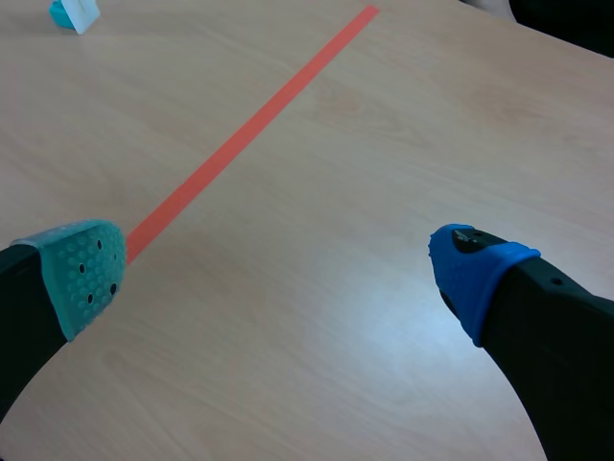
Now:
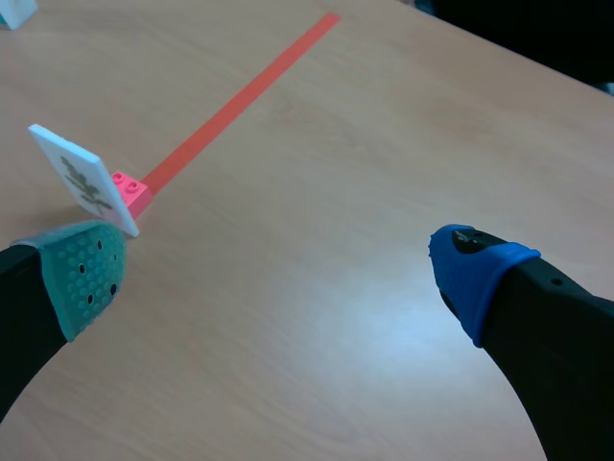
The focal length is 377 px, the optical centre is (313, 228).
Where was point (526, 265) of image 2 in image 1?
on the gripper
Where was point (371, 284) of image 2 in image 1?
[419, 263]
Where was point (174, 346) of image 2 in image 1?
[234, 317]
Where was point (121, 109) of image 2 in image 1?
[177, 102]
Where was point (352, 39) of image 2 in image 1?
[392, 30]
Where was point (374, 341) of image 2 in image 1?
[424, 316]
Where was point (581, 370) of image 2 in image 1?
on the gripper
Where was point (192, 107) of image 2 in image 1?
[242, 98]
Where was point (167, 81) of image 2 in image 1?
[218, 75]
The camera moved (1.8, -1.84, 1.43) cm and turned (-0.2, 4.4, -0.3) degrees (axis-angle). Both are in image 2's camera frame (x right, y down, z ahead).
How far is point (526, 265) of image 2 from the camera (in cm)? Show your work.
Same point in image 1: it moves with the camera, so can't triangulate
Depth by eye ≈ 8.1 cm
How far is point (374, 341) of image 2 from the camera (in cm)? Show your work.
Same point in image 1: (424, 316)
Lens distortion: small
With the camera's turn undone = (424, 316) rotated by (0.2, -4.4, 0.3) degrees = (393, 313)
Disparity in y = 313 - 341 = -28 px
Pixels from centre = 313 - 228 = 85 px
Depth = (focal length × move down - pixels from centre × move ahead) / disparity = (377 × (-1.84) - 85 × 1.43) / (-28) = (-693.68 - 121.55) / (-28) = -815.23 / (-28) = 29.1 cm
